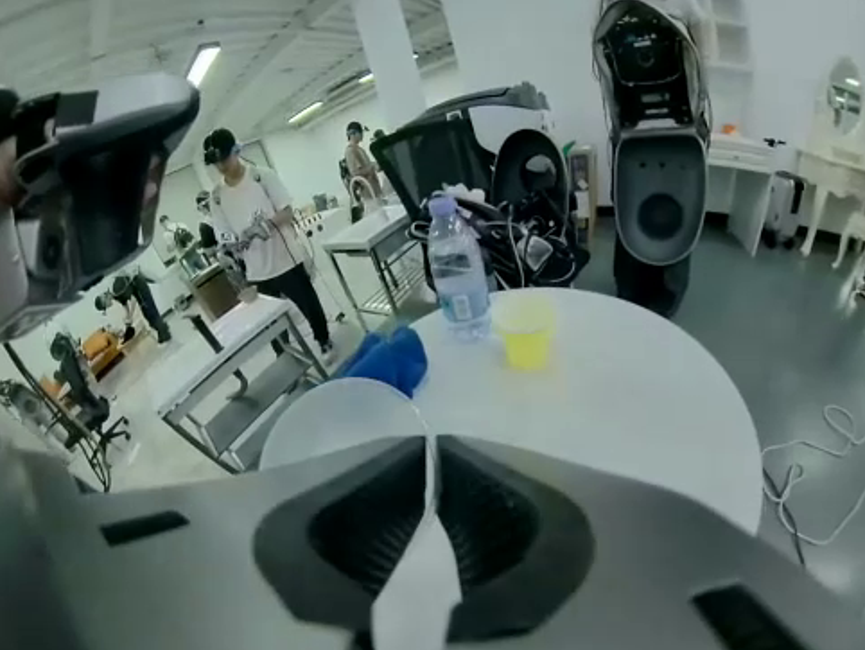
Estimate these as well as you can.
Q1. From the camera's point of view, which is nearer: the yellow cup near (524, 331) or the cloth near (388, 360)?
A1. The yellow cup is nearer the lens.

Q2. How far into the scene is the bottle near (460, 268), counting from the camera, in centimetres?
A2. Somewhere near 32.0cm.

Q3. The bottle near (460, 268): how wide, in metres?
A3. Around 0.062m across.

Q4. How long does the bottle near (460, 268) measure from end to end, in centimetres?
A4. 19.5cm end to end.

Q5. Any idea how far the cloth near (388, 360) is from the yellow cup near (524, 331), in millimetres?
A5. Around 159mm, point to point.

